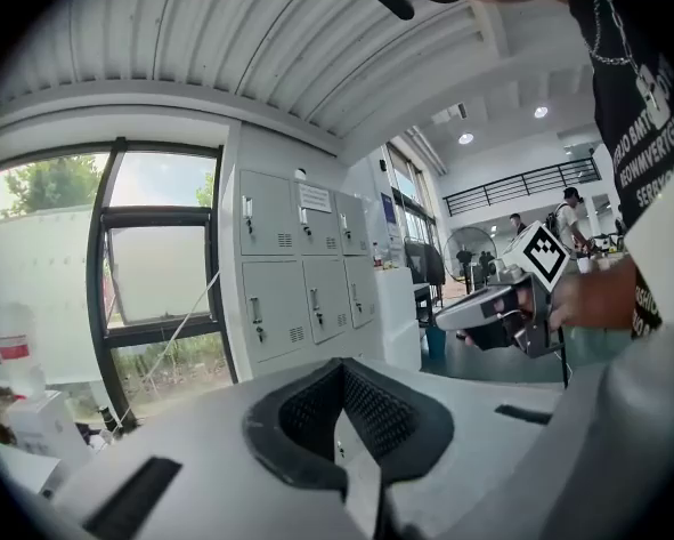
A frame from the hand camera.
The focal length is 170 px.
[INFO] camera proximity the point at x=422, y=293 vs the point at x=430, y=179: The point at x=422, y=293
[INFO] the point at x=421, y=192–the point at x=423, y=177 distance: 3 feet
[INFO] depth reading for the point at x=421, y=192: 17 feet
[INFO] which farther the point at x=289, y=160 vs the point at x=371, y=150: The point at x=371, y=150
